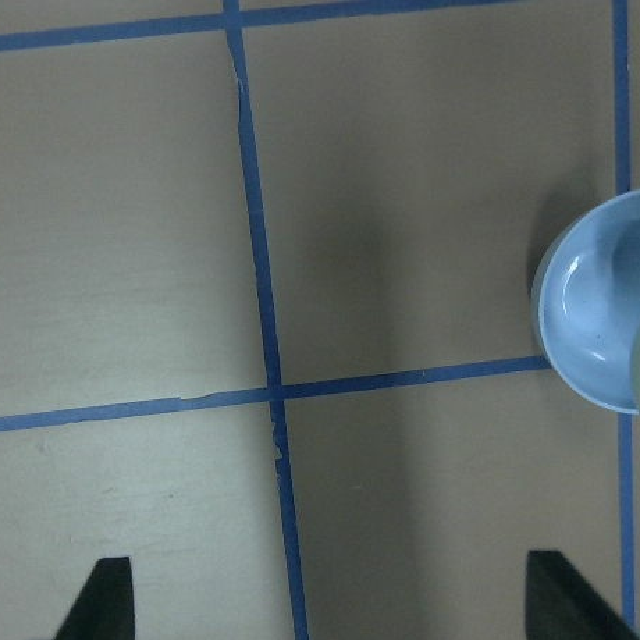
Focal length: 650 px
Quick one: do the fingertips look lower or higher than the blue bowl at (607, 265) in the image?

The fingertips are lower in the image.

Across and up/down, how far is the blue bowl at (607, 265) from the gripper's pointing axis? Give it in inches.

You'd move 8.0 in to the right and 2.9 in up.

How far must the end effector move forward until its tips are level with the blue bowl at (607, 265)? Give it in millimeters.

273 mm forward.

